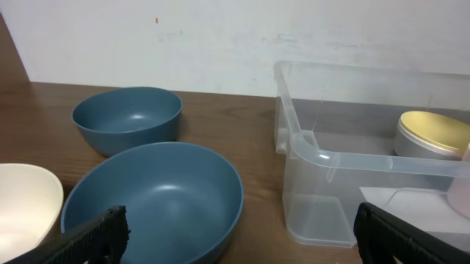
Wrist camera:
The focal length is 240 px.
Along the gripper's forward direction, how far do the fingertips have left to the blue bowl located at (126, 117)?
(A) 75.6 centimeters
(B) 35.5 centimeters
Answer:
(B) 35.5 centimeters
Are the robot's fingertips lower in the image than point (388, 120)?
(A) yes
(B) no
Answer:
(A) yes
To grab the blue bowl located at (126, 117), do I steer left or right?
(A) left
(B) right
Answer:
(A) left
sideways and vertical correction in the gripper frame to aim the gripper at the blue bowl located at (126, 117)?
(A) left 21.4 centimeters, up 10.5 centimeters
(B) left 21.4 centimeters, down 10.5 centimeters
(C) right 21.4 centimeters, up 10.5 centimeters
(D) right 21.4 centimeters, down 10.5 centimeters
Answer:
(B) left 21.4 centimeters, down 10.5 centimeters
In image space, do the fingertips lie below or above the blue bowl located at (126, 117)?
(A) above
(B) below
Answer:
(B) below
